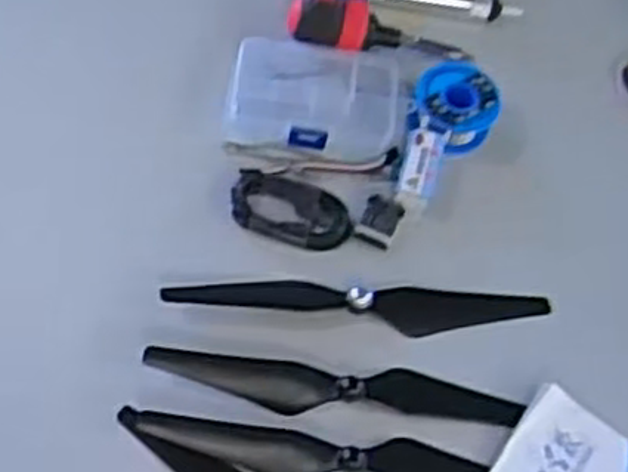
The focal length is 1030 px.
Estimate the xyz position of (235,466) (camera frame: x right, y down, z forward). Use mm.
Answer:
(-44, 126, 569)

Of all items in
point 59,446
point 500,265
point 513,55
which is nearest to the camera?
point 59,446

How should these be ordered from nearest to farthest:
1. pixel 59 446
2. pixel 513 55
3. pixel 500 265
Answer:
1. pixel 59 446
2. pixel 500 265
3. pixel 513 55

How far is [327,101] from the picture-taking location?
2.225ft

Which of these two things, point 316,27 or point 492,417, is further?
point 316,27

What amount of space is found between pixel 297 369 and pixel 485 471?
0.378 feet

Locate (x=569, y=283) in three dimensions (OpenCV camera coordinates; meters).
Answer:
(0.151, 0.028, 0.652)

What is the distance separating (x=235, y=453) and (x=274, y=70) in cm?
25.7

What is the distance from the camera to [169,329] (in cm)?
58.9

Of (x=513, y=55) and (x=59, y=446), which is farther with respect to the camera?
(x=513, y=55)

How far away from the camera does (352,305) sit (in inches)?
24.24

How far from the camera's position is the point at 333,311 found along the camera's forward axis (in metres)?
0.61

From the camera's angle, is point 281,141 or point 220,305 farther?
point 281,141

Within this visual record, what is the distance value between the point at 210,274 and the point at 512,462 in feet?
0.65

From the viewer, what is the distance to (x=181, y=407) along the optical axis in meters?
0.58

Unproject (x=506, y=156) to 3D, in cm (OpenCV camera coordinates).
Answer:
(12.2, -5.2, 68.7)

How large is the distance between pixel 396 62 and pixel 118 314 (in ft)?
0.83

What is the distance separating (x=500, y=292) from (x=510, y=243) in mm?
34

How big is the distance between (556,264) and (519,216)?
0.04m

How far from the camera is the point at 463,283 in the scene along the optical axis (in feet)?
2.11

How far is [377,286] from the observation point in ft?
2.07

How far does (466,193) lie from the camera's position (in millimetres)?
670

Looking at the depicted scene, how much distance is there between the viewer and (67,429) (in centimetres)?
57.3
